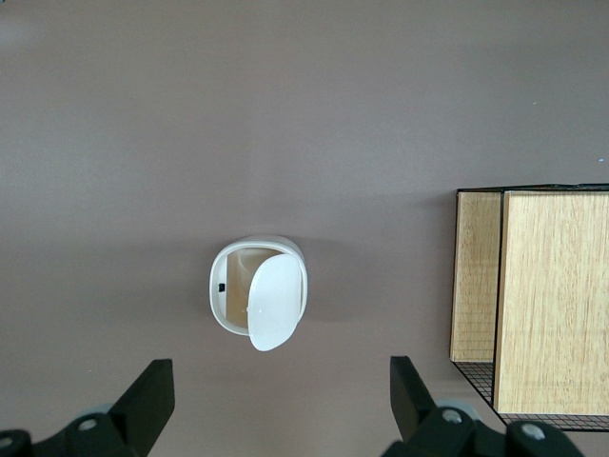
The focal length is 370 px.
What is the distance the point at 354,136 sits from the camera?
24.04 inches

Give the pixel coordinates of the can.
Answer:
(258, 303)

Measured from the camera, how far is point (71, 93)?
23.98 inches

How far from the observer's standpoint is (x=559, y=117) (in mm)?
604

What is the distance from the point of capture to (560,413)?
474 mm

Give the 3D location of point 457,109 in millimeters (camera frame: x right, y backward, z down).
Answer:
(246, -605, -199)

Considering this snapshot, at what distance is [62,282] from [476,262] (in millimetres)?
713

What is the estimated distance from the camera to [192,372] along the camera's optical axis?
64.9 centimetres

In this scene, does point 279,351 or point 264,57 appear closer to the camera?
point 264,57

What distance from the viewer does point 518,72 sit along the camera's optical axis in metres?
0.599

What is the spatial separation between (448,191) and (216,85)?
42.7cm

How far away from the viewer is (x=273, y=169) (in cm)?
61.7

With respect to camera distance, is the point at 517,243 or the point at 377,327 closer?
the point at 517,243

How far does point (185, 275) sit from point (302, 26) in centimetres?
46.2

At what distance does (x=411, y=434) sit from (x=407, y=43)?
63.0 cm

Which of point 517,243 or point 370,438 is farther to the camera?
point 370,438

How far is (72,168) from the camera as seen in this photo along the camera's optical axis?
2.034 feet

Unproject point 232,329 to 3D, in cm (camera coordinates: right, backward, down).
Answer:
(-10.5, -50.5, 13.9)
